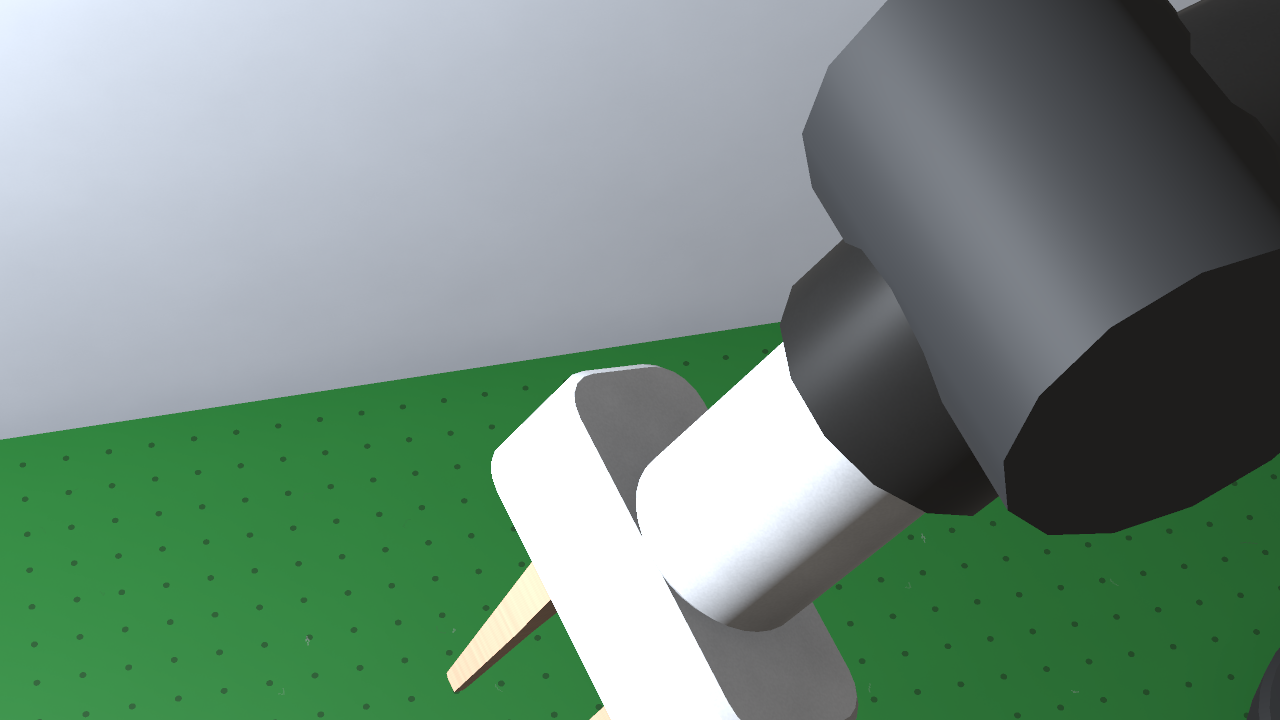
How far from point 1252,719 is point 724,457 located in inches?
21.37

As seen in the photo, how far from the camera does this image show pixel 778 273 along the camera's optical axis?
1.203 m

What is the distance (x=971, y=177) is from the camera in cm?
53.3

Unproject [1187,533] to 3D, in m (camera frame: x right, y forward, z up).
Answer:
(0.270, 1.158, -0.085)

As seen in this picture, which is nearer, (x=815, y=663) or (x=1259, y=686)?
(x=815, y=663)

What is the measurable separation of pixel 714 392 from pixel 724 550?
1.920ft

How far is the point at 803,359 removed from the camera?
0.584m

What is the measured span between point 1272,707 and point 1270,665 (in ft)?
0.080

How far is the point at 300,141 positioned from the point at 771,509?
1.654ft

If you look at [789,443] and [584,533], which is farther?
[584,533]

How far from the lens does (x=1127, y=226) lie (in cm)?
50.9

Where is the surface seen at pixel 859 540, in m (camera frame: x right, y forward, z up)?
(0.057, 0.612, -0.047)

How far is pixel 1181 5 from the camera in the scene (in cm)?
111.0

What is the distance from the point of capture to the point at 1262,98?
0.541 meters

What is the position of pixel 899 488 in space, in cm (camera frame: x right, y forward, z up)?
(6.4, 58.2, -3.2)

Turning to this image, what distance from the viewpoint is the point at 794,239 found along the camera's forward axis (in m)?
1.185

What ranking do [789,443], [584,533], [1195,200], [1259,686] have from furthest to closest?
[1259,686] → [584,533] → [789,443] → [1195,200]

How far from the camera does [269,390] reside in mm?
1190

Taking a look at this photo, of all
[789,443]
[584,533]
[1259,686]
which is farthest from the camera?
[1259,686]

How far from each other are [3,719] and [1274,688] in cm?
57.9

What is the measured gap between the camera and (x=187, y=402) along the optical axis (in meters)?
1.184

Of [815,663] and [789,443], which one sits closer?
[789,443]

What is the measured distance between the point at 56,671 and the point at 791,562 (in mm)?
577
